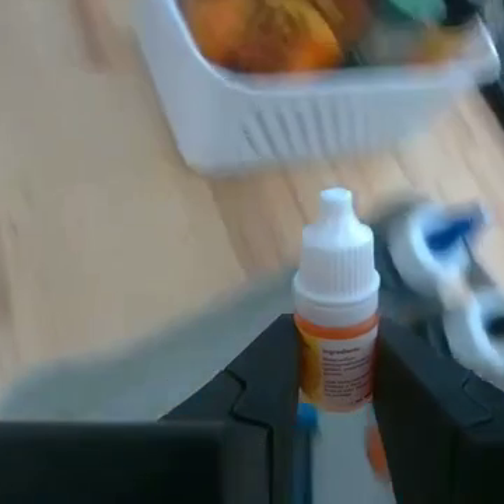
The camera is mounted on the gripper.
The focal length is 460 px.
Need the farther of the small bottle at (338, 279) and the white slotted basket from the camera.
white slotted basket
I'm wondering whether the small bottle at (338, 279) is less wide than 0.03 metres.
yep
